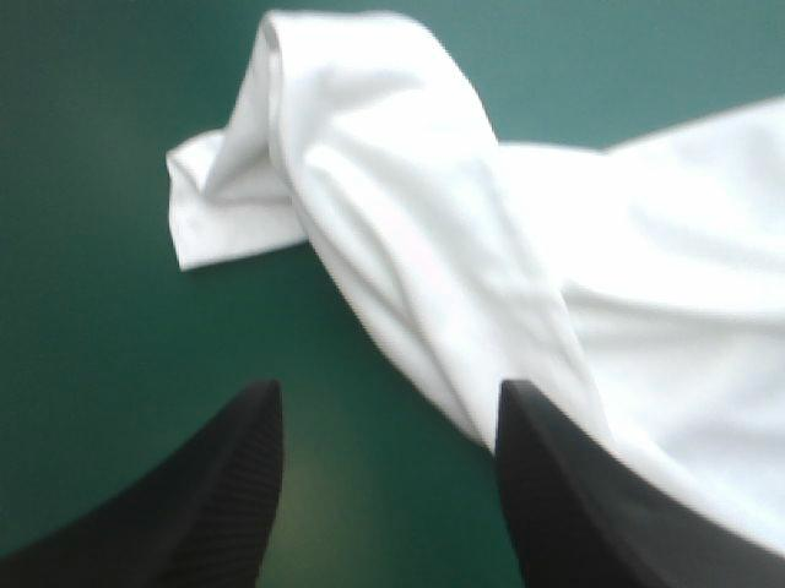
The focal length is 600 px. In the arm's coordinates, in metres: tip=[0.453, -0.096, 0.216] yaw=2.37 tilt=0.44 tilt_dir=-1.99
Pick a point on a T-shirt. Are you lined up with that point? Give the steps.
T-shirt: at (369, 208)
Going straight down, the gripper lands at: (436, 361)
Offset right in the image: about -0.023 m
Offset up in the image: about 0.057 m
Image right, in the arm's axes = (cos(yaw), sin(yaw)) = (cos(2.37), sin(2.37)) = (-0.717, 0.697)
Image up, in the arm's axes = (-sin(yaw), cos(yaw)) = (-0.697, -0.717)
Move = offset right * image right + offset up * image up = -0.023 * (-0.717, 0.697) + 0.057 * (-0.697, -0.717) = (-0.023, -0.057) m
Target = tip + move = (0.453, -0.096) + (-0.023, -0.057) = (0.430, -0.153) m
Length of the move = sqrt((-0.023)^2 + (-0.057)^2) = 0.061 m
Lined up (within 0.02 m)? 0.061 >= 0.02, so no
